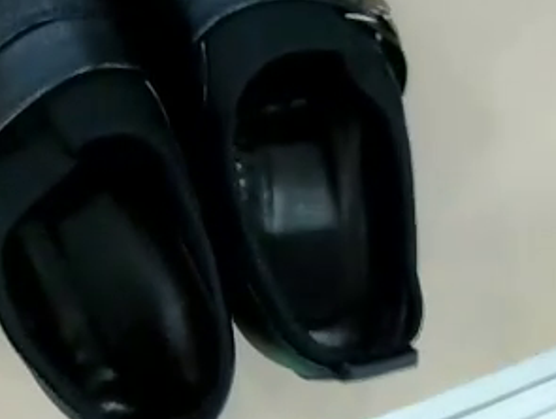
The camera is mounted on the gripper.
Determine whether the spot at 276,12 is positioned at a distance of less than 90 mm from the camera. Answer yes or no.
no

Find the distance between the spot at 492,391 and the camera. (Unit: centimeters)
About 51.8 cm from the camera.

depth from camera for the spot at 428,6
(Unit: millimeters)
303 mm or so.

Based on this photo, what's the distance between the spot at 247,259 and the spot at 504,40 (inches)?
I get 7.5 in.

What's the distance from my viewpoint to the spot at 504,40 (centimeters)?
About 31.6 cm from the camera.

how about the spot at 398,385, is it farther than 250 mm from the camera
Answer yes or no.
yes

